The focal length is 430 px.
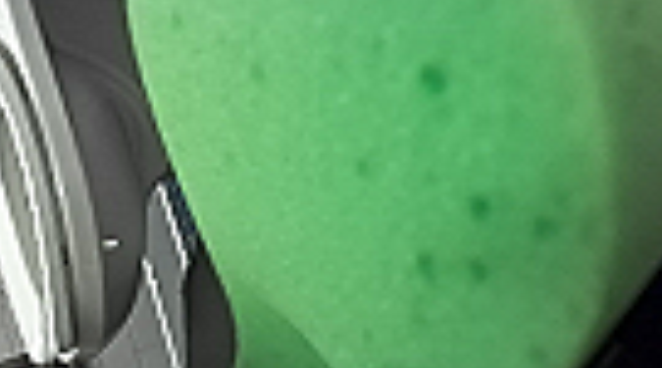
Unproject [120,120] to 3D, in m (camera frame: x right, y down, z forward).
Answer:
(-0.338, -0.103, 0.700)

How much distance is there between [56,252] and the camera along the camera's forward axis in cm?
52.8

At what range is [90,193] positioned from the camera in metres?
0.574

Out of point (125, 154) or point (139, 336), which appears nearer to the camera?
point (125, 154)

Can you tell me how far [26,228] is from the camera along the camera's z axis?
2.240 ft

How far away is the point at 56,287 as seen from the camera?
1.736ft

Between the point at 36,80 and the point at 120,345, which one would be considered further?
the point at 120,345

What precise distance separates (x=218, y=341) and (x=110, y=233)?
0.737 ft

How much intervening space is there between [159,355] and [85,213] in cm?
67.7

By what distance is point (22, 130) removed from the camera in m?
0.538

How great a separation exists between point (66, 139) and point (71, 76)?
164 mm

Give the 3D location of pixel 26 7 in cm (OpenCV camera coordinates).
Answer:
(-41.2, -24.0, 59.3)

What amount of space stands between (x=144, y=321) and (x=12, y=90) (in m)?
0.740

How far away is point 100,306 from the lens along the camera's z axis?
572 mm

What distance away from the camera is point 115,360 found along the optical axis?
1014 millimetres

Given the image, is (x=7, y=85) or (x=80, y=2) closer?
(x=7, y=85)

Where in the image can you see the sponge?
[414, 159]

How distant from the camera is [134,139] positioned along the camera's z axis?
74.7cm
